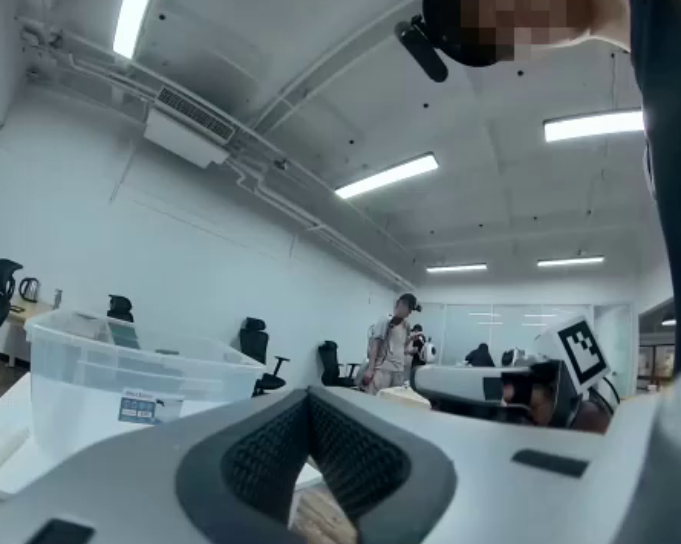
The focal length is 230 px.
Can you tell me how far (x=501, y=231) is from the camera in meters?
4.39

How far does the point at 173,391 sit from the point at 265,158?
3.04m

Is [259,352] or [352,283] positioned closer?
[259,352]

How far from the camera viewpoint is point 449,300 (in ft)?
18.37

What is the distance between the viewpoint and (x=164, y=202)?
229.4 cm

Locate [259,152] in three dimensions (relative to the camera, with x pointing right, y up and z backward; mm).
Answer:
(-1038, 1605, -2731)

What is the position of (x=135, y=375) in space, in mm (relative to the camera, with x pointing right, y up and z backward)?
(-449, -234, -369)

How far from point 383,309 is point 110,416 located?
583.2 centimetres

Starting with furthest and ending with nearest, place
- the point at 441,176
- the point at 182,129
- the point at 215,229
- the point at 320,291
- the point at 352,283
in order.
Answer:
the point at 352,283, the point at 320,291, the point at 441,176, the point at 215,229, the point at 182,129

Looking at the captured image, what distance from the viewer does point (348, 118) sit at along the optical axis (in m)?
2.56

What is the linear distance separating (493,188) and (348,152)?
94.25 inches

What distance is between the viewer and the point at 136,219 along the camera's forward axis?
2.04 metres

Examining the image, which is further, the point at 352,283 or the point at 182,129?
the point at 352,283

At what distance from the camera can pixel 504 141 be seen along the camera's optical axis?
244.0 centimetres

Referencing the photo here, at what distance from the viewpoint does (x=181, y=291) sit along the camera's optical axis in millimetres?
2423

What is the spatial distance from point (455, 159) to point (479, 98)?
3.319ft

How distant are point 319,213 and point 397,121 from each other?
187.3 cm

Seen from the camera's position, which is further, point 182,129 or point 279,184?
point 279,184

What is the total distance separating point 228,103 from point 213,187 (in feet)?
3.72

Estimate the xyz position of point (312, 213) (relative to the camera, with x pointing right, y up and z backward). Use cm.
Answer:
(-44.0, 96.9, -369.6)

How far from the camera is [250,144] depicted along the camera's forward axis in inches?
103.19

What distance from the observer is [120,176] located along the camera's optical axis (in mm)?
1854

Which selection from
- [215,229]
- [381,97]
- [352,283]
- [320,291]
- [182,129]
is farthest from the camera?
[352,283]
